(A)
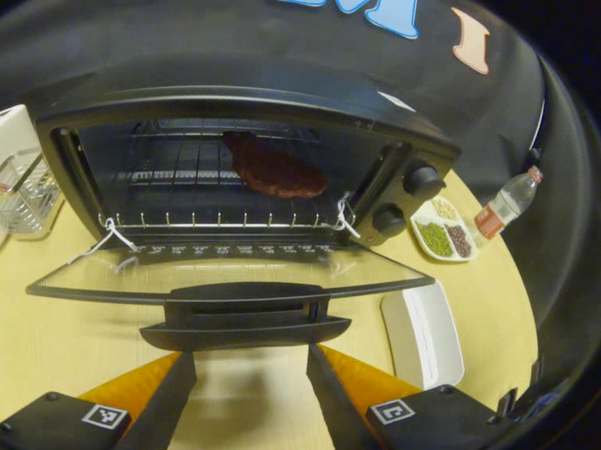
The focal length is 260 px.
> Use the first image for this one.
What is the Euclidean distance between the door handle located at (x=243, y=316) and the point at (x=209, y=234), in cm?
14.6 cm.
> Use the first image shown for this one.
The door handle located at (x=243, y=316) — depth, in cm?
12.4 cm.
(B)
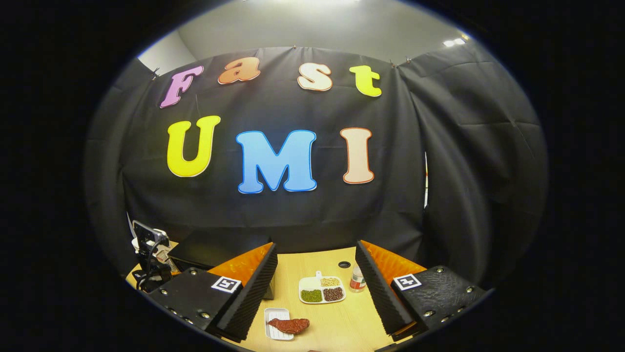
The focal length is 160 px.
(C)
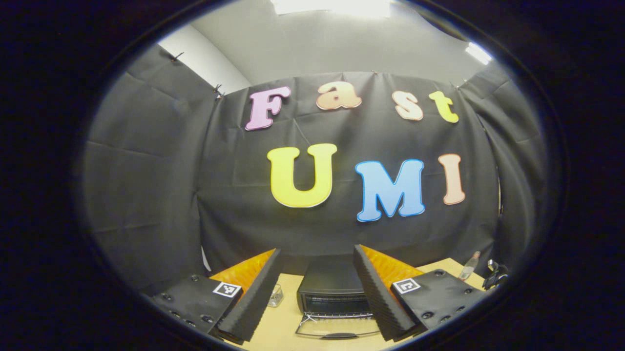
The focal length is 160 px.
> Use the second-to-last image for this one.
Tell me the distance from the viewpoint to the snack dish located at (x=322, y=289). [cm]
39.9 cm.
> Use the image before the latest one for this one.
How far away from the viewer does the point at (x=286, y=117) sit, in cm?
61.0 cm.
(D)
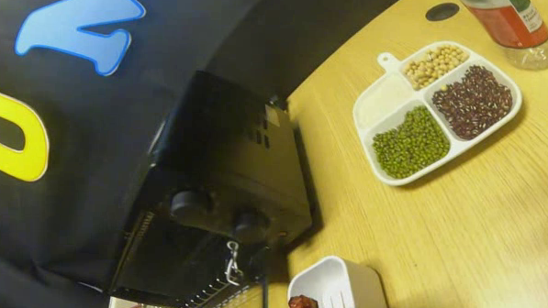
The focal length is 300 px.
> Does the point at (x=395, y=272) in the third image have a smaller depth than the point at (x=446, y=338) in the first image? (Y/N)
Y.
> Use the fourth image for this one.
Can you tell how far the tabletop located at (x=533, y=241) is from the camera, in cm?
11.7 cm.
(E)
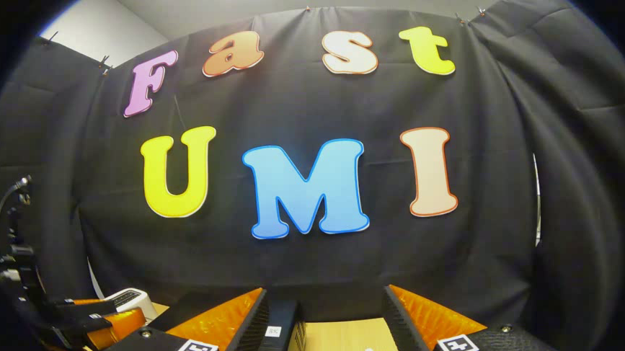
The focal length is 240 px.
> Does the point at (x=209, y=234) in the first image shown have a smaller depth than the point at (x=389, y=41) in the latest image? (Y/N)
Y.
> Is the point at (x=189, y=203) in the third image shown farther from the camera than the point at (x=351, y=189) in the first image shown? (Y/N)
Y.
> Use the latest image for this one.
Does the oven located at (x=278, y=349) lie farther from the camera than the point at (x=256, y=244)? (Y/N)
N.
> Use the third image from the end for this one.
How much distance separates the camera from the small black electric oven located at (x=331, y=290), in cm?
33.7 cm.
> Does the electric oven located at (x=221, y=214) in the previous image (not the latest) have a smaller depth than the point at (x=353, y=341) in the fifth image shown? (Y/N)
Y.
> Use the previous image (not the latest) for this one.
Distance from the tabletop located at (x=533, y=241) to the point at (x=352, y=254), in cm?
16.2 cm.
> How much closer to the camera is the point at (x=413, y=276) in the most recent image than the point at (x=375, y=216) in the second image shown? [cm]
14.4 cm.
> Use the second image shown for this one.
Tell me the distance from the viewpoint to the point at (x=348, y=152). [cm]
67.4 cm.
